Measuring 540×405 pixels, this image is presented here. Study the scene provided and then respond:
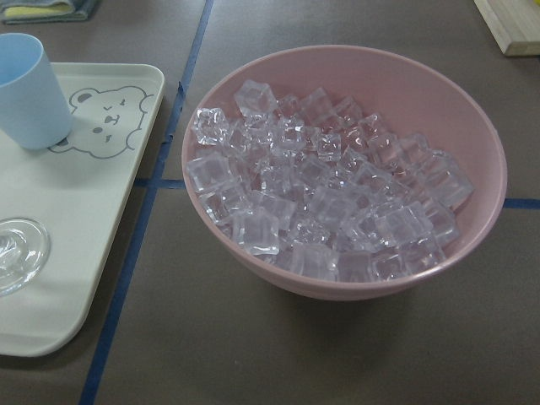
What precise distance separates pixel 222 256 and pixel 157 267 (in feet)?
0.168

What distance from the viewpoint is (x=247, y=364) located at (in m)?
0.266

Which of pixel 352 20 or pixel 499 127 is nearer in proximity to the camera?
pixel 499 127

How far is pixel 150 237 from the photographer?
32.4 cm

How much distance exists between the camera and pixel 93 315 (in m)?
0.288

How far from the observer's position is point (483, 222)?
0.222 metres

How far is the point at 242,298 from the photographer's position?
29.3cm

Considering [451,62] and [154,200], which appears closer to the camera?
[154,200]

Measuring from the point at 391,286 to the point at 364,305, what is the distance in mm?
95

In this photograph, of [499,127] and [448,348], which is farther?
[499,127]

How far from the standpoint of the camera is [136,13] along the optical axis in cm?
50.9

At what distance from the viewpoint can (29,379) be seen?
0.865 ft

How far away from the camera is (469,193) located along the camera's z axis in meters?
0.256

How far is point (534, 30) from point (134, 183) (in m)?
0.466

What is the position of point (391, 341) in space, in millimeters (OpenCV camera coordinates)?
(84, 95, 273)

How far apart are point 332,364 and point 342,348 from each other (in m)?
0.013

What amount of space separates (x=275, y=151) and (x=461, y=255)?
0.140 m

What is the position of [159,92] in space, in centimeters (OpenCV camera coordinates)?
(-11.5, -11.6, 40.5)

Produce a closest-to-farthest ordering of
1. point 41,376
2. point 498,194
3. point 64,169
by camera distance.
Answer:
point 498,194
point 41,376
point 64,169

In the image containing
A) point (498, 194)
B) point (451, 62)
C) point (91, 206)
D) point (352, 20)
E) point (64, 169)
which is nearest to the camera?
point (498, 194)

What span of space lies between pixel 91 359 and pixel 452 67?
1.465 ft

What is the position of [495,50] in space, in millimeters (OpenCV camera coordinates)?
(258, -177, 448)

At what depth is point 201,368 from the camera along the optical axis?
26.6 cm
